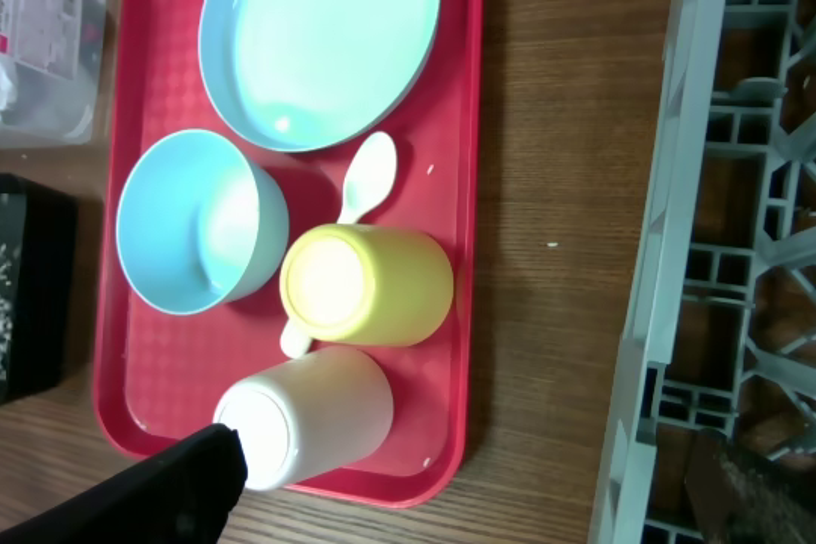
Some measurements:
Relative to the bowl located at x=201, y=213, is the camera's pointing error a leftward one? no
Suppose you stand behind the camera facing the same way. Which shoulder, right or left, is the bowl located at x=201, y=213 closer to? left
